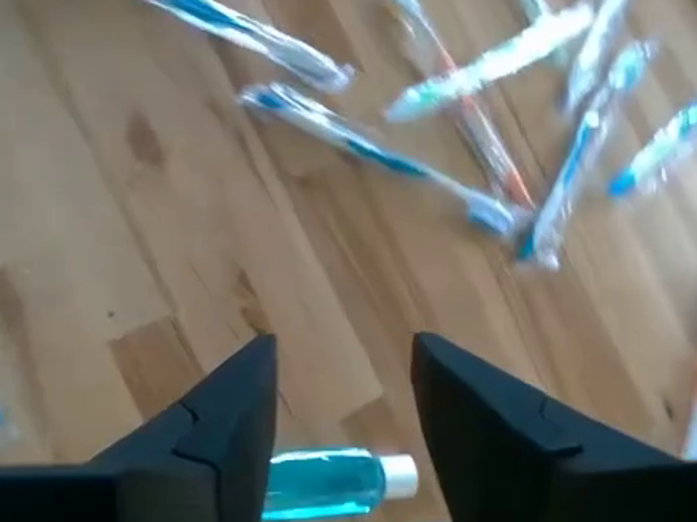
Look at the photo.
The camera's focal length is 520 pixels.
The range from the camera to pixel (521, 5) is 39.2 centimetres.
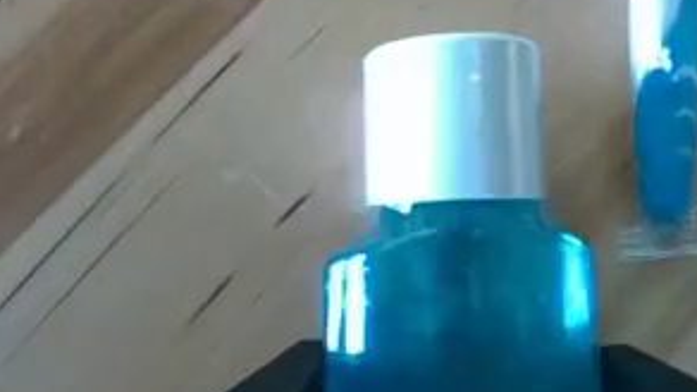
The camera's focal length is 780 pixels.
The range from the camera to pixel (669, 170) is 10.2 centimetres.
